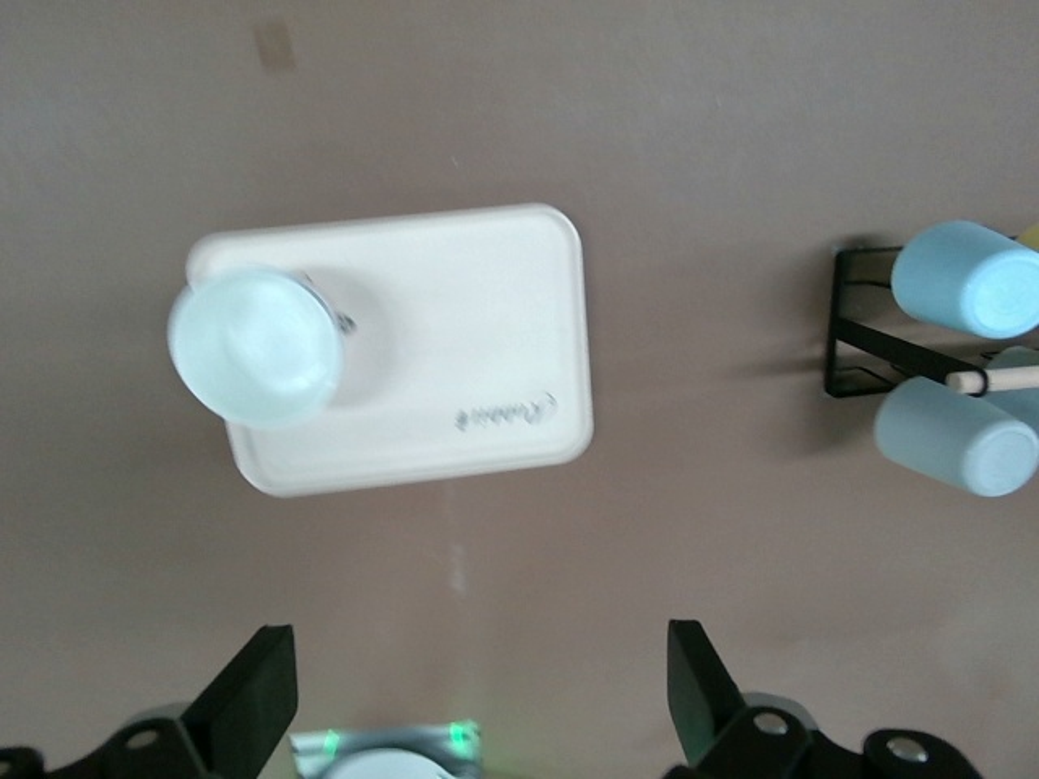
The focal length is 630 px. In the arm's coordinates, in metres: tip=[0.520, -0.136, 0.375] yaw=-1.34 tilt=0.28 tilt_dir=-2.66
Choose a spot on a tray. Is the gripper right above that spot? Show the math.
Tray: at (489, 349)
Spot straight below the gripper: (478, 313)
Offset right in the image: about 0.008 m
Offset up in the image: about -0.032 m
Image right, in the arm's axes = (cos(yaw), sin(yaw)) = (cos(-1.34), sin(-1.34)) = (0.229, -0.973)
Image up, in the arm's axes = (-sin(yaw), cos(yaw)) = (0.973, 0.229)
Move = offset right * image right + offset up * image up = 0.008 * (0.229, -0.973) + (-0.032) * (0.973, 0.229) = (-0.029, -0.015) m
Target = tip + move = (0.520, -0.136) + (-0.029, -0.015) = (0.491, -0.151) m
Length of the move = sqrt((-0.029)^2 + (-0.015)^2) = 0.033 m
Lined up (within 0.02 m)? 0.033 >= 0.02, so no
